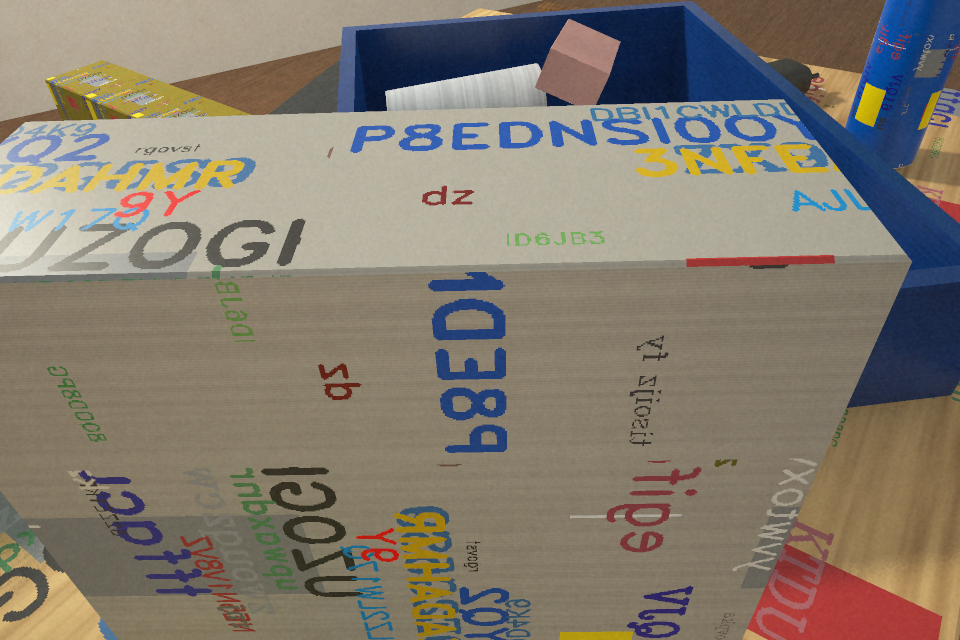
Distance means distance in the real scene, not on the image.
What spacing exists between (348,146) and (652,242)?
6.5 centimetres

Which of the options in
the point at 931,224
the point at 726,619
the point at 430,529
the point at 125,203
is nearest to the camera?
the point at 125,203

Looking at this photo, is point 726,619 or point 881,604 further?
point 881,604

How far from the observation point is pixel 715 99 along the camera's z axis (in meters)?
0.555

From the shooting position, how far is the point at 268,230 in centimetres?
11.7

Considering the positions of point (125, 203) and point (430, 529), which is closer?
point (125, 203)

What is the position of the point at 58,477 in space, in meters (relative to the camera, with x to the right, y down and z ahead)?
(-0.085, 0.032, 0.142)

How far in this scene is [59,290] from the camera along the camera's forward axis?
11.1 centimetres

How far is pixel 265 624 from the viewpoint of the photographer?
7.16 inches

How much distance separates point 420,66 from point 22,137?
1.605 ft

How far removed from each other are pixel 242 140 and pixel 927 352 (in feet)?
1.053

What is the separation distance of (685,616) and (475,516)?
0.069 meters

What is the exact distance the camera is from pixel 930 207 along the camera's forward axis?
345mm

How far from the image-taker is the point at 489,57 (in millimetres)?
604

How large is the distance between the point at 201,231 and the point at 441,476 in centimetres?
6.5

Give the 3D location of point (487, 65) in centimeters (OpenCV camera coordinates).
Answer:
(0.7, -22.1, 60.8)

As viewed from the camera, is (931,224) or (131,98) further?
(131,98)

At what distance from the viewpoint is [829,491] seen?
1.024ft

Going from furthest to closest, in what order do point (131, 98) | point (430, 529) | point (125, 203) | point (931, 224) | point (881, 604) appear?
point (131, 98), point (931, 224), point (881, 604), point (430, 529), point (125, 203)

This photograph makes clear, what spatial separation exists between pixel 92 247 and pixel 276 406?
40mm

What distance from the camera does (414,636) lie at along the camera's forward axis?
7.32 inches

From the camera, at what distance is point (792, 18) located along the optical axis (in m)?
3.047

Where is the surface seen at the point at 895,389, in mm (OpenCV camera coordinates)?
(203, 34, 343)
